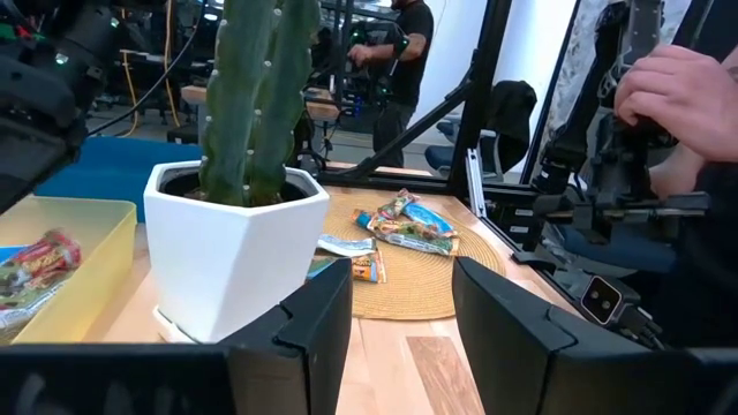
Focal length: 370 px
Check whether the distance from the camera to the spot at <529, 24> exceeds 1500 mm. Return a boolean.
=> True
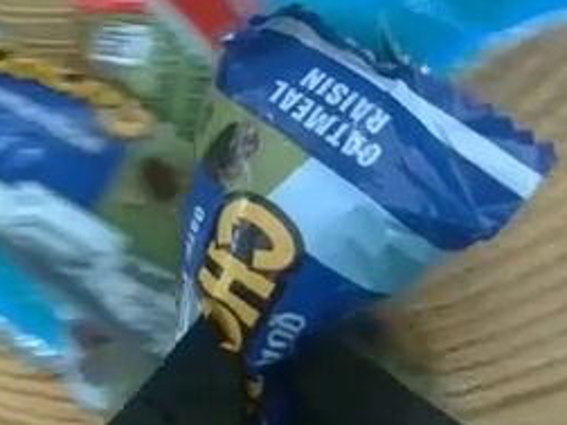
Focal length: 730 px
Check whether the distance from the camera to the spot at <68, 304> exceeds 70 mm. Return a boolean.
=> True
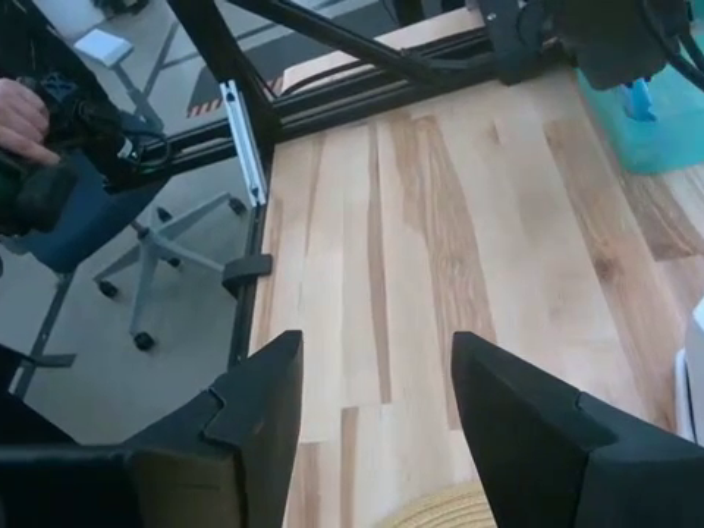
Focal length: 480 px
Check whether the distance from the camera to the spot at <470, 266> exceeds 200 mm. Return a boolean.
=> True
